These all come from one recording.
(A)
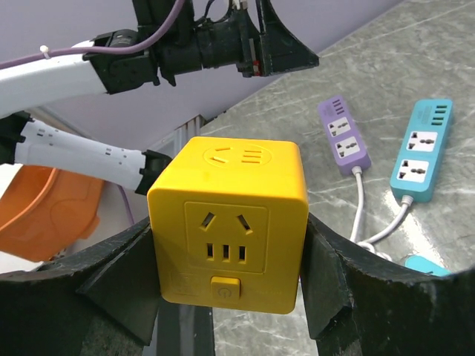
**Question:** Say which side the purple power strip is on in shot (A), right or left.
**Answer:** Right.

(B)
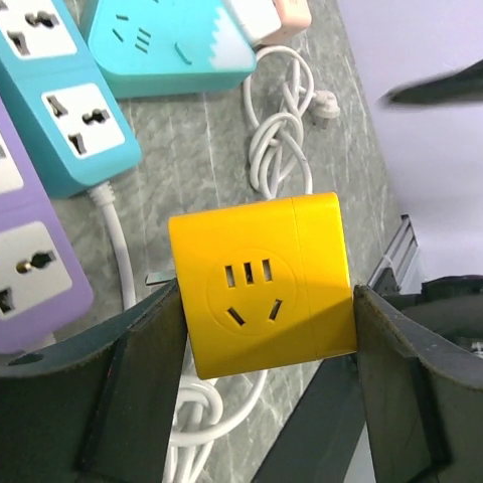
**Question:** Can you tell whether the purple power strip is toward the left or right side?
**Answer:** Left.

